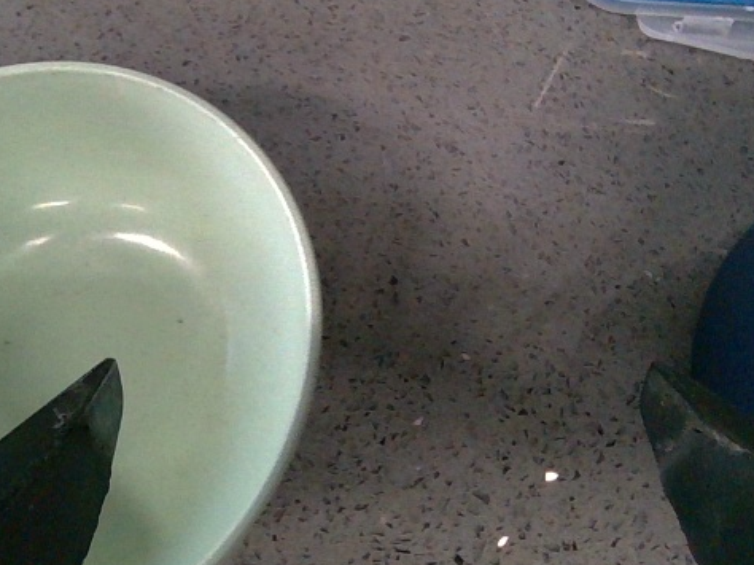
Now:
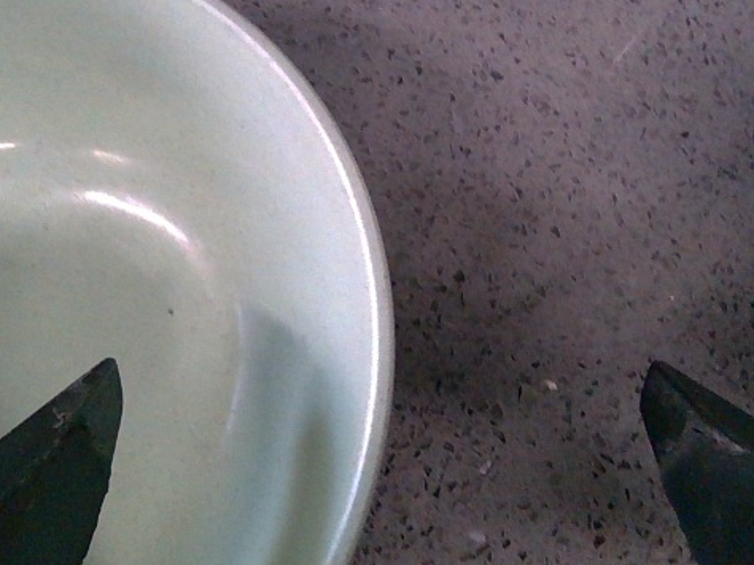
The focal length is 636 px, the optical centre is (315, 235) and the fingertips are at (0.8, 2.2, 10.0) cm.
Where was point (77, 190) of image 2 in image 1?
[110, 233]
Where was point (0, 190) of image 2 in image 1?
[54, 236]
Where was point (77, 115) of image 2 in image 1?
[109, 180]
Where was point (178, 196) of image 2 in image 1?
[183, 234]
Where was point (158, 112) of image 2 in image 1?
[166, 175]
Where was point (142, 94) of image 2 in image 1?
[154, 163]
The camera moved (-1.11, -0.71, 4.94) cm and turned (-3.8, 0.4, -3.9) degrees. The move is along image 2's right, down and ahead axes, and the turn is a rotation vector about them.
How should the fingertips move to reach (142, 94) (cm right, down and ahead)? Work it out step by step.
Same point in image 1: (154, 163)
Lens distortion: small
With the camera's turn undone = (154, 163) rotated by (3.8, -0.4, 3.9) degrees = (154, 109)
Shift in y = 109 − 94 = 15 px
Pixels from centre = 109 − 235 = -126 px
Depth = (focal length × move down − pixels from centre × move ahead) / shift = (636 × (-0.71) − (-126) × 4.94) / 15 = (-451.56 − (-622.44)) / 15 = 170.88 / 15 = 11.4 cm
Right of the camera = (x − centre x) × depth / focal length = (142 − 315) × 11.4 / 636 = -3.1 cm
Down from the camera = (y − centre y) × depth / focal length = (94 − 235) × 11.4 / 636 = -2.5 cm
Offset = (right, down, depth) − fingertips = (-3.1, -2.5, 11.4) − (0.8, 2.2, 10.0) = (-3.9, -4.7, 1.4) cm
Is that point where the fingertips would close? no
